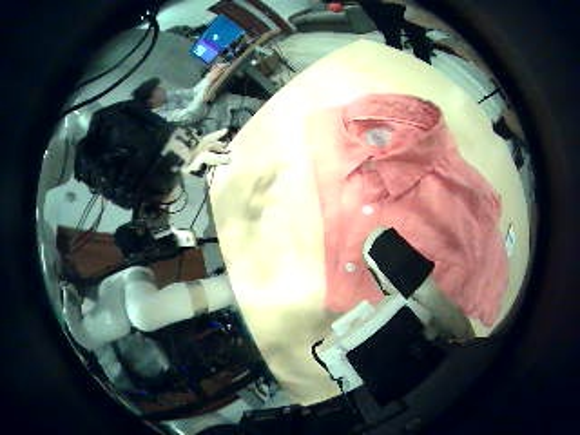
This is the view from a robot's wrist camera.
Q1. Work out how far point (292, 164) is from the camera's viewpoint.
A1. The range from the camera to point (292, 164) is 26.2 cm.

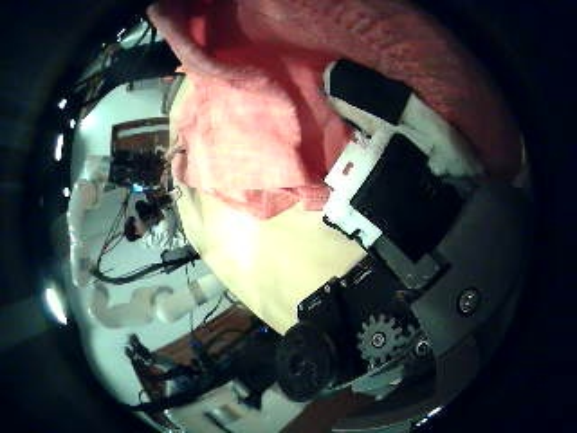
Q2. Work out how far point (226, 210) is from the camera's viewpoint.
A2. The range from the camera to point (226, 210) is 24.2 cm.

